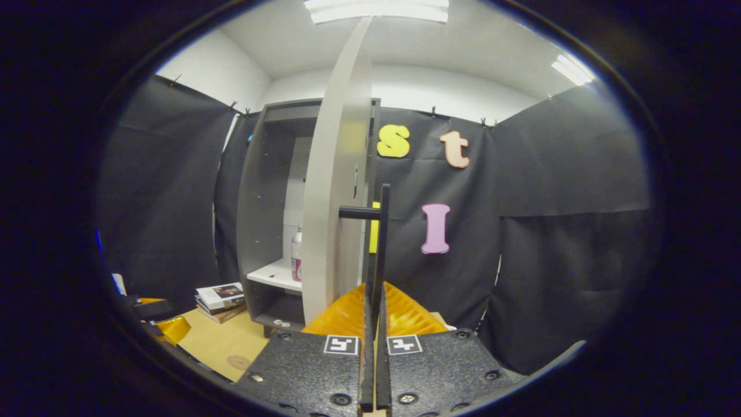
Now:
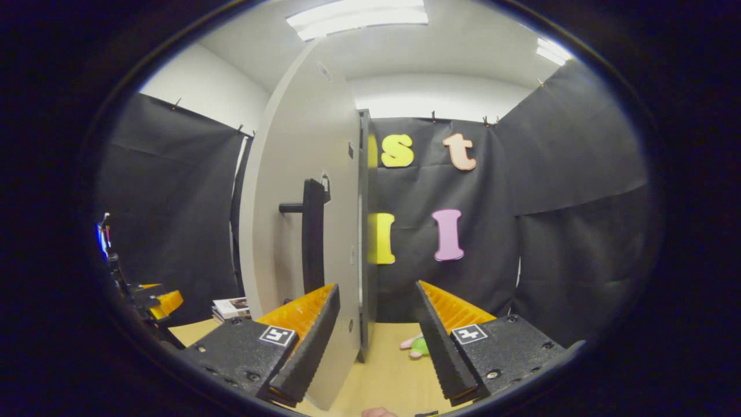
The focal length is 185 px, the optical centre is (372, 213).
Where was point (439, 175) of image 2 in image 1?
[432, 170]
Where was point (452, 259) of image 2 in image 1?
[437, 253]
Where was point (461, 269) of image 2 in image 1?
[444, 263]
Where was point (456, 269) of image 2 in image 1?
[440, 262]
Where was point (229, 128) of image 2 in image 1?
[222, 105]
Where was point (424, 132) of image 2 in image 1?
[422, 126]
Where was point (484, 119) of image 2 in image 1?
[482, 120]
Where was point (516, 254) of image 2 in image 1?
[497, 253]
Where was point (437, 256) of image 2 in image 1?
[424, 248]
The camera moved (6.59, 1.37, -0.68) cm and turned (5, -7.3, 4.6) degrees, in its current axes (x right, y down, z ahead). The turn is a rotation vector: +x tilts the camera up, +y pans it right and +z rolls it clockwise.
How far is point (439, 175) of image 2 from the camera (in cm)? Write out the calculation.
Match in image 1: (432, 170)
Lens distortion: too large to triangulate
Estimated depth: about 85.6 cm
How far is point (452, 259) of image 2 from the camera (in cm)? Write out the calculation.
Match in image 1: (437, 253)
Lens distortion: too large to triangulate
Estimated depth: about 78.0 cm
